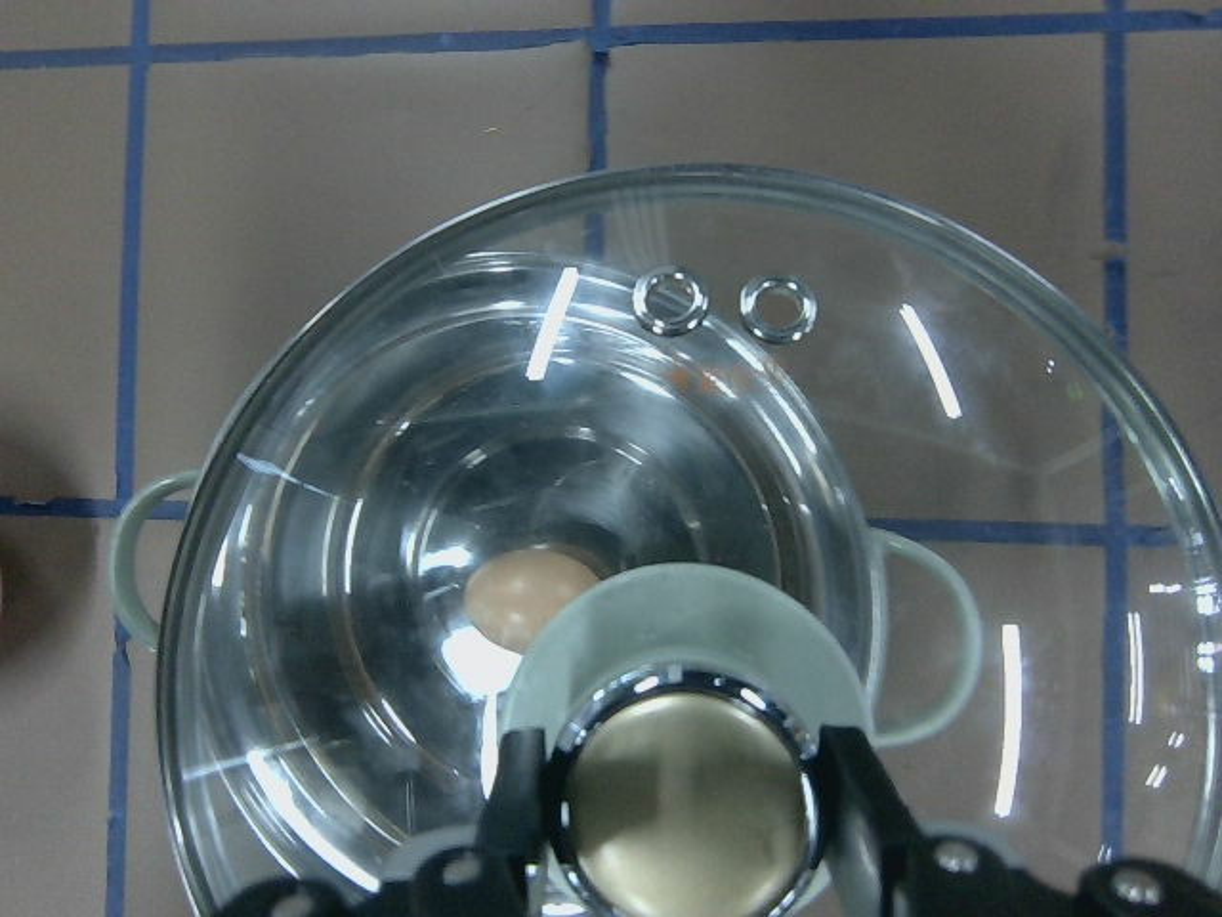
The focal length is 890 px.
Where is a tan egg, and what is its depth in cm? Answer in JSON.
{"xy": [520, 591], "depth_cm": 25.1}
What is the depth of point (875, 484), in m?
0.41
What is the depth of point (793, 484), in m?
0.25
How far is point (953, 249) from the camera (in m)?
0.20
